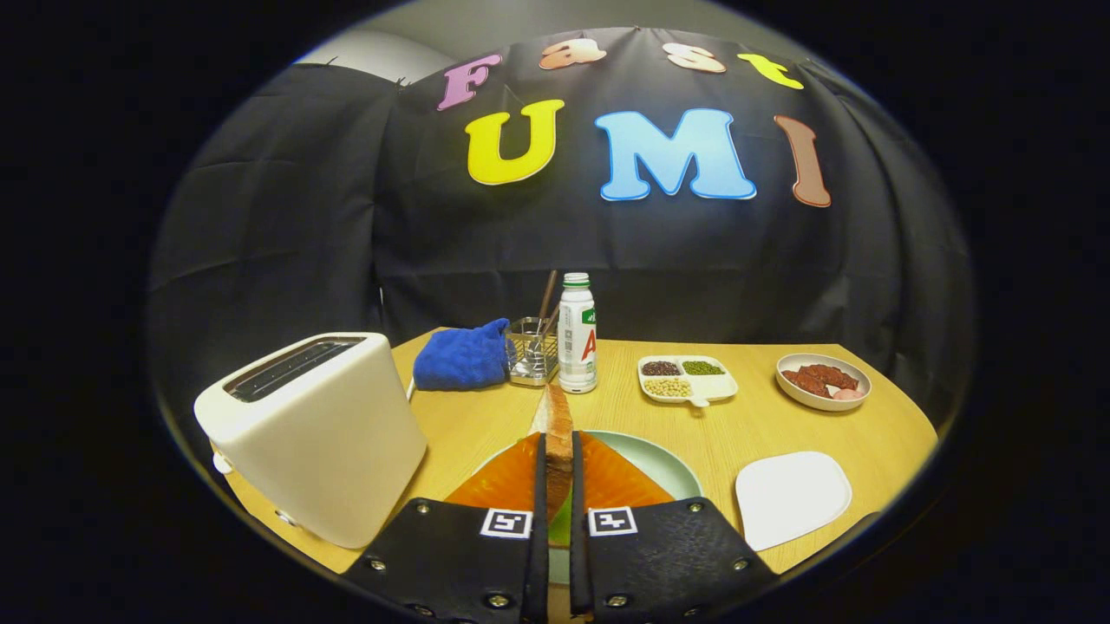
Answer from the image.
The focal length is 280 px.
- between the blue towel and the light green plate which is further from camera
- the blue towel
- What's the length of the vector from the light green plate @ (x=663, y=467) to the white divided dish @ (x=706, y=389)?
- 21.1 cm
